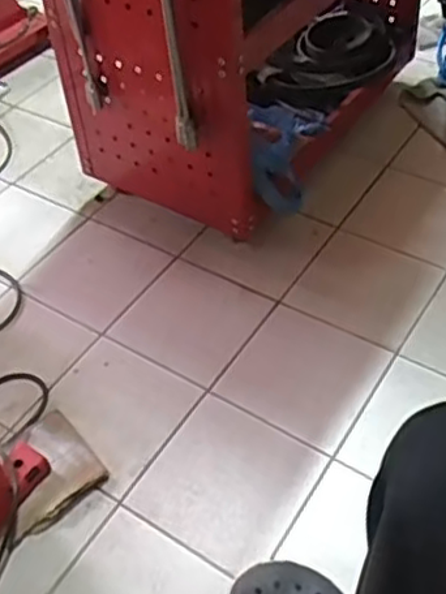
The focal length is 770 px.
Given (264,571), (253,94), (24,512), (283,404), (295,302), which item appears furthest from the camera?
(253,94)

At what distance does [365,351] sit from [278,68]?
64.7cm

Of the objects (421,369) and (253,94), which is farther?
(253,94)

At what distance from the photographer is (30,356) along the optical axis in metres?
1.217

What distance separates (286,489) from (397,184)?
0.690m

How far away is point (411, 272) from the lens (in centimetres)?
132.2

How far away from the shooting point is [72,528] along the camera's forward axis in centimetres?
102.0

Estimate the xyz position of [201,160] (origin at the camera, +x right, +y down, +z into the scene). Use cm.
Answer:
(-3.4, -21.7, 120.9)

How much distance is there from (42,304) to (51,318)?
0.038m

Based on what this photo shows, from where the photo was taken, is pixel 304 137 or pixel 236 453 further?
pixel 304 137

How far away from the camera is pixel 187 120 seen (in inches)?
43.53

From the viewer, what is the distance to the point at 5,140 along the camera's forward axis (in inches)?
64.93

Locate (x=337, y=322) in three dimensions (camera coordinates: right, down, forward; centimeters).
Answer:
(18.2, 3.9, 125.1)

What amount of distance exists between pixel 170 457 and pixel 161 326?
233mm

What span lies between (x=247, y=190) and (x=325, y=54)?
0.531 meters

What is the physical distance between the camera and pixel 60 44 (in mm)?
1219

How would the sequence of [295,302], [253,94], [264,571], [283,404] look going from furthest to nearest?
[253,94], [295,302], [283,404], [264,571]

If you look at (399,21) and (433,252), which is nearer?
(433,252)

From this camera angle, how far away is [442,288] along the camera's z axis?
4.196 feet

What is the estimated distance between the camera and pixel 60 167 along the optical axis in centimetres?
156.0

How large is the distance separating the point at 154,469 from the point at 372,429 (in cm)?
30.5

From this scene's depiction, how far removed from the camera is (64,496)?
1.049 metres

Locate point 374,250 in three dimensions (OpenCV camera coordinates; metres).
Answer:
(0.267, -0.082, 1.359)
